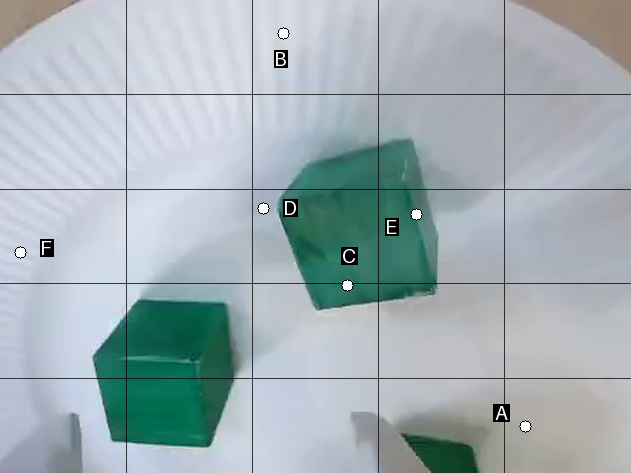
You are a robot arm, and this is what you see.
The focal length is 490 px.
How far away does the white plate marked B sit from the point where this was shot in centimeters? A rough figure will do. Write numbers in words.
nine centimetres
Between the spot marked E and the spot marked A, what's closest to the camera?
the spot marked E
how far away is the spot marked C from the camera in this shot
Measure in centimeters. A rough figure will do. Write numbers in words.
nine centimetres
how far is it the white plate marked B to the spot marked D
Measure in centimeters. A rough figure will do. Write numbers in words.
four centimetres
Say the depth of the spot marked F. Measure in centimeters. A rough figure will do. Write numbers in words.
eleven centimetres
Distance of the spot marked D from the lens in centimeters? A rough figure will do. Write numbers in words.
eleven centimetres
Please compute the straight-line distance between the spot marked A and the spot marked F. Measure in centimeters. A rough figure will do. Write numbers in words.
thirteen centimetres
